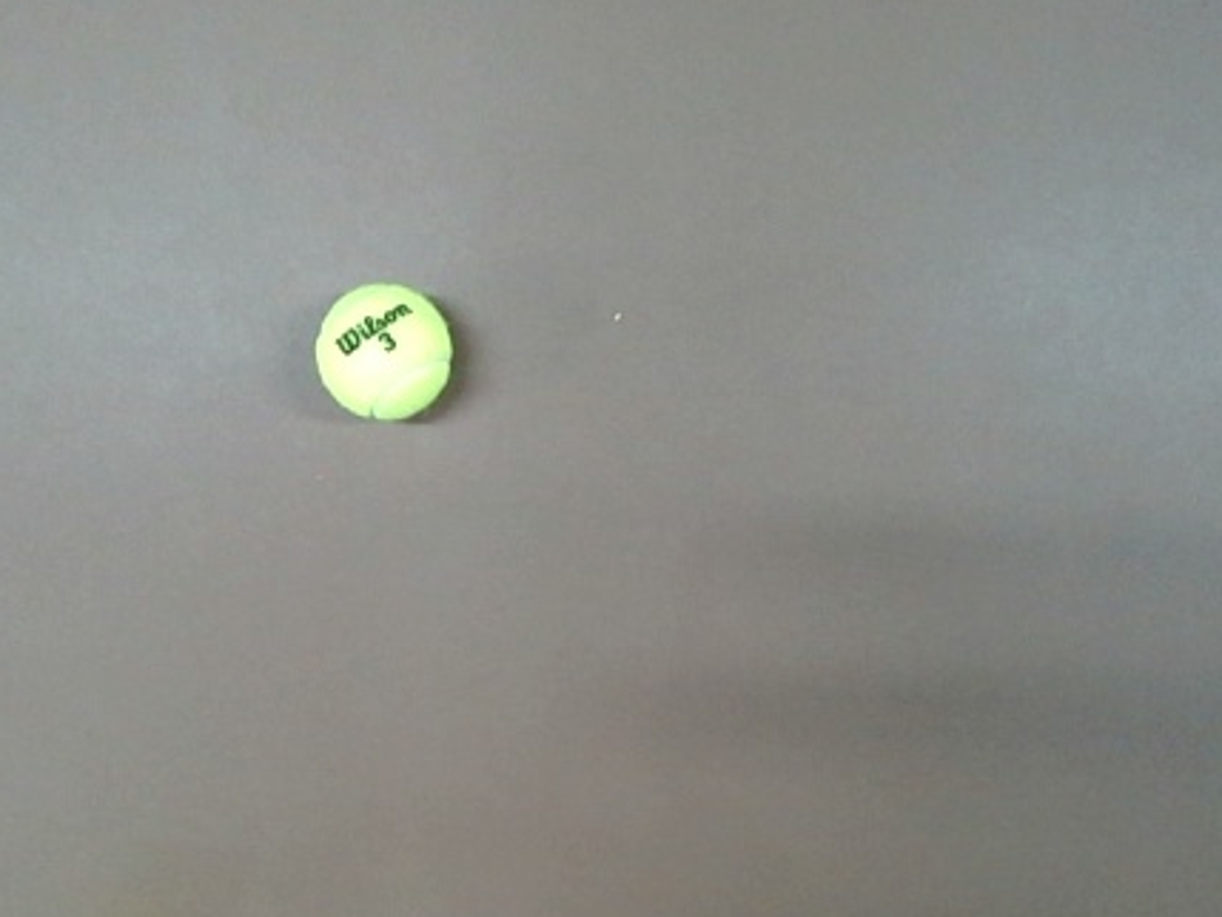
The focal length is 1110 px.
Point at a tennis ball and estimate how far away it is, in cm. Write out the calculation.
Location: (385, 337)
Opposite edges: (317, 353), (451, 353)
Span in pixels = 451 − 317 = 134 px
True span ≈ 6.7 cm
Distance = focal length × true span / span in pixels = 1110 × 6.7 / 134 = 55.5 cm
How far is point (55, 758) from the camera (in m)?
0.655
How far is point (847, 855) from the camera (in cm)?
63.1
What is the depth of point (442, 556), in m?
0.617
